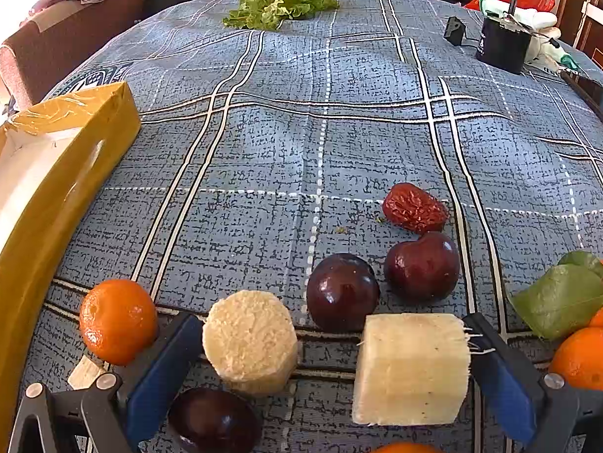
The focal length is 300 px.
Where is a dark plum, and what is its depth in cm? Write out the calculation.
Location: (344, 291)
Edges: (343, 253), (343, 331)
Size in pixels = 331 - 253 = 78 px
Actual size ~ 2.7 cm
Depth = focal length * actual size / size in pixels = 300 * 2.7 / 78 = 10.4 cm
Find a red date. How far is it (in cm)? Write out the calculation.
Location: (407, 207)
Edges: (406, 228), (424, 191)
Size in pixels = sqrt((424 - 406)**2 + (228 - 191)**2) = 41 px
Actual size ~ 1.9 cm
Depth = focal length * actual size / size in pixels = 300 * 1.9 / 41 = 13.9 cm
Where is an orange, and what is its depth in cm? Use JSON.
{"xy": [117, 312], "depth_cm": 8.5}
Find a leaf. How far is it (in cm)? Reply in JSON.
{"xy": [563, 300], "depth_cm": 9.0}
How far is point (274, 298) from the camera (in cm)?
8.8
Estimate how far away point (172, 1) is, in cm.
101.7
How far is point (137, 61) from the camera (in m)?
0.269
